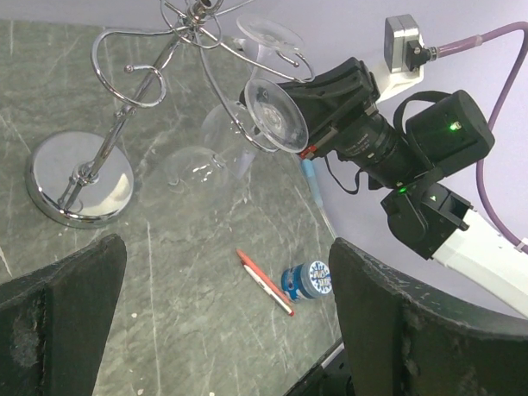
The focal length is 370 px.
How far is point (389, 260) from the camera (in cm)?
81.2
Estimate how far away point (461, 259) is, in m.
0.392
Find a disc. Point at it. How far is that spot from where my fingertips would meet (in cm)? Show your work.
Where the fingertips would meet: at (226, 240), depth ≈ 14.9 cm
Disc: at (66, 151), depth ≈ 51.1 cm
Forward = object depth − fingertip depth = 51.1 − 14.9 = 36.2 cm
Right of the fingertips ≈ -23.6 cm
Down from the fingertips ≈ -8.0 cm
Total distance = √(forward² + right² + down²) = √(36.2² + (-23.6)² + (-8.0)²) = 43.9 cm
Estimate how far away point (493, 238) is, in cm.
38.0
